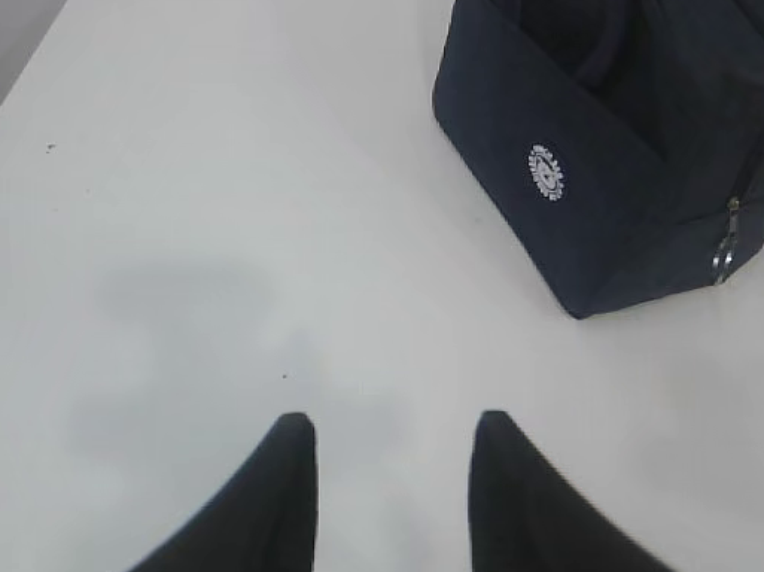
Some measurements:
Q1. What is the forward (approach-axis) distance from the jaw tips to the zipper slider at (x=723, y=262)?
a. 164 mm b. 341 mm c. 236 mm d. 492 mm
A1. c

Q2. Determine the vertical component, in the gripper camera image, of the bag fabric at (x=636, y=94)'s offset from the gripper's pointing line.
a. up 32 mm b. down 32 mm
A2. a

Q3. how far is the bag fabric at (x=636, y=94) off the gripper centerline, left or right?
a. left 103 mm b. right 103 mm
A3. b

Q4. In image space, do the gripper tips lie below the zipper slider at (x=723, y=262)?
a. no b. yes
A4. b

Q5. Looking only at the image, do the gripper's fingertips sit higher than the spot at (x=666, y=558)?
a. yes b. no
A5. a

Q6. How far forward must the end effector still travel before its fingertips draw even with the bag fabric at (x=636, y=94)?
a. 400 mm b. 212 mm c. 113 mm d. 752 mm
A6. b

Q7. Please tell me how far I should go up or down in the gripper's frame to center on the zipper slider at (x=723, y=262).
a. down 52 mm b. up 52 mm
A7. a

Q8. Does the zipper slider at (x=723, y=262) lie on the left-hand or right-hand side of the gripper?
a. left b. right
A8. b

